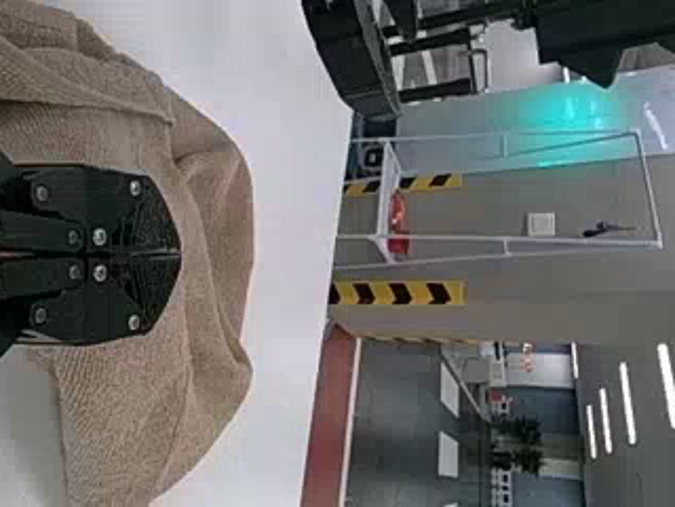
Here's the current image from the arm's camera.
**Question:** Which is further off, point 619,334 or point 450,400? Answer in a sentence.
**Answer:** Given point 619,334 and point 450,400, the farther one from the lens is point 450,400.

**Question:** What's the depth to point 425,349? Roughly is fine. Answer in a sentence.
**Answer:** In this image, the depth of point 425,349 is roughly 5.6 m.

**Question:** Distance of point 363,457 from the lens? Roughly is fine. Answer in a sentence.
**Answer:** As far as I can tell, point 363,457 is 3.3 m from the camera.

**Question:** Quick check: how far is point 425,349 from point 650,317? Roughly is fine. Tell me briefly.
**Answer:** The Euclidean distance from point 425,349 to point 650,317 measures 3.6 m.

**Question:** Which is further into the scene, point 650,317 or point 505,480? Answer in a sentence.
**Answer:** Given point 650,317 and point 505,480, the farther one from the lens is point 505,480.

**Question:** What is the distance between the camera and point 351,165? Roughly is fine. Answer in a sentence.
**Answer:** From where the picture was taken, point 351,165 is about 2.8 m away.

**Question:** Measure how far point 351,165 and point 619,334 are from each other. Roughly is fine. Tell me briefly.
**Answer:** The estimated distance from point 619,334 to point 351,165 is 1.7 m.

